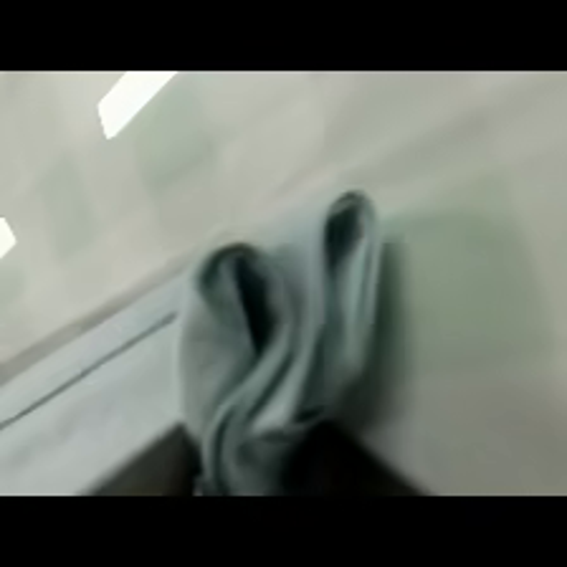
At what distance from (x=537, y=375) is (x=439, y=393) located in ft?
0.075

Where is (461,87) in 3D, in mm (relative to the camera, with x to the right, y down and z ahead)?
(45, -47, 121)

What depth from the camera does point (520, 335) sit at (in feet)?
0.405

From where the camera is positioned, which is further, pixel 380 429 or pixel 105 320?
pixel 105 320

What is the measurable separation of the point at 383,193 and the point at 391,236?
1.1 cm

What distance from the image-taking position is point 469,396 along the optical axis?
135 millimetres

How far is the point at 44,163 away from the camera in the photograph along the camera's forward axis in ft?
0.834

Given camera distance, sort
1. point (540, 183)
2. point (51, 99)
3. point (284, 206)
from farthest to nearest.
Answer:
point (51, 99), point (284, 206), point (540, 183)

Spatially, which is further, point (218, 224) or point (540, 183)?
point (218, 224)

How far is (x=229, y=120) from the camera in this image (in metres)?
0.170

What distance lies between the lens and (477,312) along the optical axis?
129 millimetres

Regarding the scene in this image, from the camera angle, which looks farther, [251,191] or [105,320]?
[105,320]

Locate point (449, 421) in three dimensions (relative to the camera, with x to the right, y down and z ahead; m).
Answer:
(0.048, 0.025, 0.139)

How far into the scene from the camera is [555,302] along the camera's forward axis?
0.381 ft

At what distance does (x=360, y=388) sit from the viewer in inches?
5.95

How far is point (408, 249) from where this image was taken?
13.7 centimetres

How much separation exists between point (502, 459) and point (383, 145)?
7.6 centimetres

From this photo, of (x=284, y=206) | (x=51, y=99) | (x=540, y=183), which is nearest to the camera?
(x=540, y=183)

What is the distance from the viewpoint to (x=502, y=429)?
12.9 cm

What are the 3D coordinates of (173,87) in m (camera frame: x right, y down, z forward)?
(-0.023, -0.072, 0.184)

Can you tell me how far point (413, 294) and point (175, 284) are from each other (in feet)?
0.306

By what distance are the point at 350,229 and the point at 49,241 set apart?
17.4 cm

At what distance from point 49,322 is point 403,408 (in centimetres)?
19.6
